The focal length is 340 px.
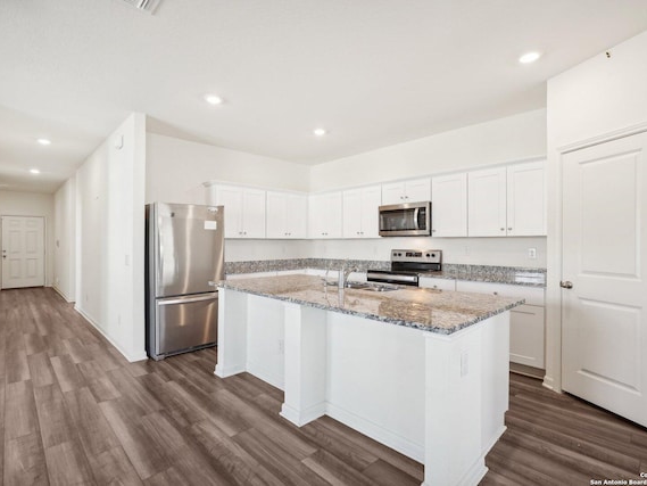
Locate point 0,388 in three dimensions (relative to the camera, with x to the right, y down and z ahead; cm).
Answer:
(-284, 128, 300)

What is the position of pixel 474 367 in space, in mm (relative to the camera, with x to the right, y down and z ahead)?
(791, 648, 1786)

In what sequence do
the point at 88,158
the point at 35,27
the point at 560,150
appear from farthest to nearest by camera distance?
the point at 88,158 > the point at 560,150 > the point at 35,27

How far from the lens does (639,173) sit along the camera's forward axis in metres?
2.35

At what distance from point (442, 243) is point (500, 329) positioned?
2442mm

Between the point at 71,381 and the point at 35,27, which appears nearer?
the point at 35,27

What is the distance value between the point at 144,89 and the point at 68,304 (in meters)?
5.87

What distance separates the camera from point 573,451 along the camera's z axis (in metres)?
2.07

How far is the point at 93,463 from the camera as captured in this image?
198cm

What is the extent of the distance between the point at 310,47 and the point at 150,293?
3.06 metres

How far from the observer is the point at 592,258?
2634 mm

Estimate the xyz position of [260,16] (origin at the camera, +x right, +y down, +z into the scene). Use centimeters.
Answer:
(-39, -141, 213)

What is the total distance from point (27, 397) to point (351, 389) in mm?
2705

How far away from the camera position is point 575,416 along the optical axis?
2506 mm

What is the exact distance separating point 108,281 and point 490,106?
506cm

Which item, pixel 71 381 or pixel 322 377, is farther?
pixel 71 381

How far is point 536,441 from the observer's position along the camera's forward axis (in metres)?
2.18

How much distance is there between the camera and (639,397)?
7.69 ft

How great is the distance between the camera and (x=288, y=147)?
511 cm

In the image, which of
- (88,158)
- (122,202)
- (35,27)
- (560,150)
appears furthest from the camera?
(88,158)

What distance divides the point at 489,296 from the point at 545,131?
2330mm

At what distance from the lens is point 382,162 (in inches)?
206
